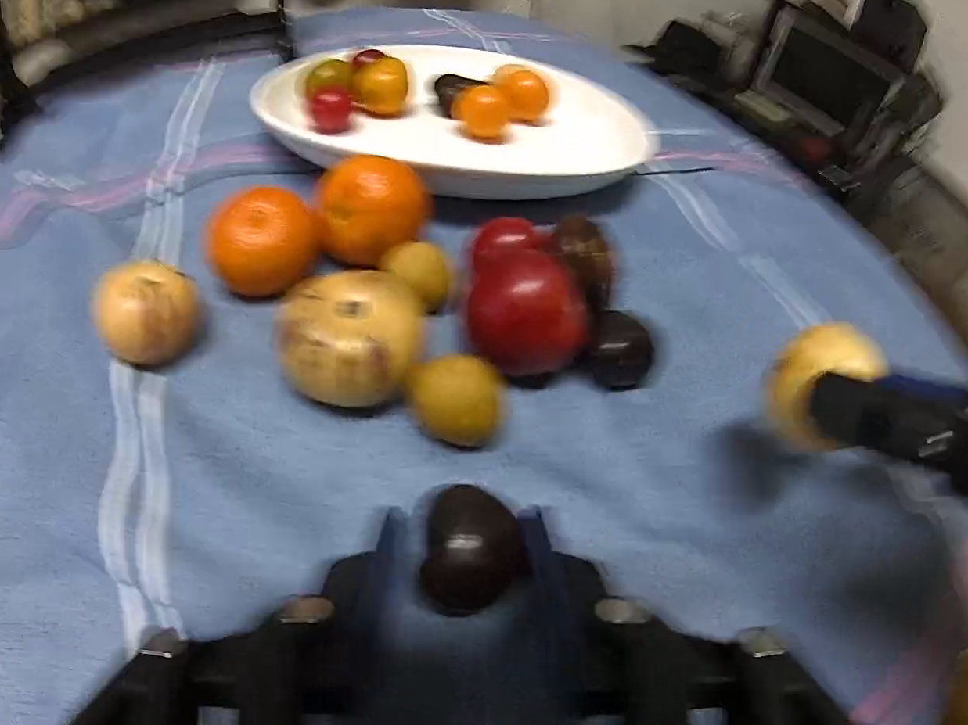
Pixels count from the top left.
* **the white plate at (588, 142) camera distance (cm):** 29
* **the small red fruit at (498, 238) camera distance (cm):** 17
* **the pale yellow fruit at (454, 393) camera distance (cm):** 13
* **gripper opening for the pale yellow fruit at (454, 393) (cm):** 3
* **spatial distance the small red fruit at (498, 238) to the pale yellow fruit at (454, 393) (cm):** 7
